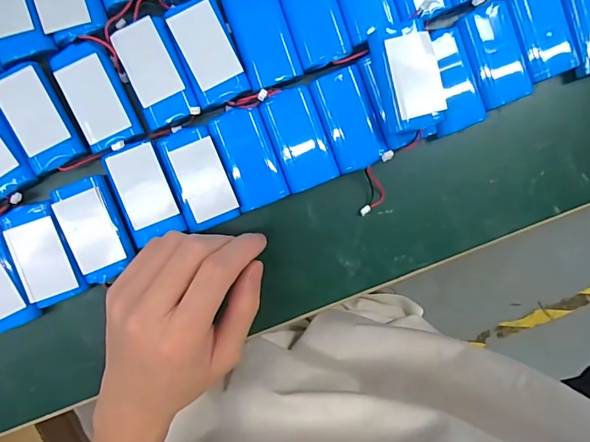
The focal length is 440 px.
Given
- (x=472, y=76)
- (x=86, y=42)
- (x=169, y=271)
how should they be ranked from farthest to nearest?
(x=472, y=76), (x=86, y=42), (x=169, y=271)

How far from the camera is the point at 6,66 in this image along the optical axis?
27.2cm

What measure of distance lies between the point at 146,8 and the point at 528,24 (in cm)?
25.8

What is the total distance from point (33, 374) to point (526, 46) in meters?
0.413

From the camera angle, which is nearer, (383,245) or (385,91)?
(385,91)

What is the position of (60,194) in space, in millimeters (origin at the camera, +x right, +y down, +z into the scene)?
(-158, -18, 285)

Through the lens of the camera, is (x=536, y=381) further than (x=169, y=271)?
Yes

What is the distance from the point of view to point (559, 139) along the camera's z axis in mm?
334

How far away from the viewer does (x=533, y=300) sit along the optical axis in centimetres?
110.7

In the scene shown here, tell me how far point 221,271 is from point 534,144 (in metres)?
0.251

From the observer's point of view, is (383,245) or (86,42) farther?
(383,245)

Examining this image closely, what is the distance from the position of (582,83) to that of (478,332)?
88.0cm

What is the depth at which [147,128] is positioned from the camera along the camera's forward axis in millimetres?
289

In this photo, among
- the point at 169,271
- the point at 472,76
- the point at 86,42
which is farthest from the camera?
the point at 472,76

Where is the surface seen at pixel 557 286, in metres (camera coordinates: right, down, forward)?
(0.645, 0.160, 1.112)

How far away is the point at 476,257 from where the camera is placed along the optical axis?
3.687 ft

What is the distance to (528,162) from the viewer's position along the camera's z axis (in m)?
0.331

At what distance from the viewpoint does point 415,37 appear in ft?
0.914

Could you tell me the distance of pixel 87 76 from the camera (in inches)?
10.62

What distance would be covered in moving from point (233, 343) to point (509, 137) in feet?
0.808

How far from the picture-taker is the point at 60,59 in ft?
0.894

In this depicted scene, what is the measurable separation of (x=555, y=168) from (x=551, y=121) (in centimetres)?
3.5

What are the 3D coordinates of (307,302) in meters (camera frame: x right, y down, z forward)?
(0.008, 0.060, 0.321)
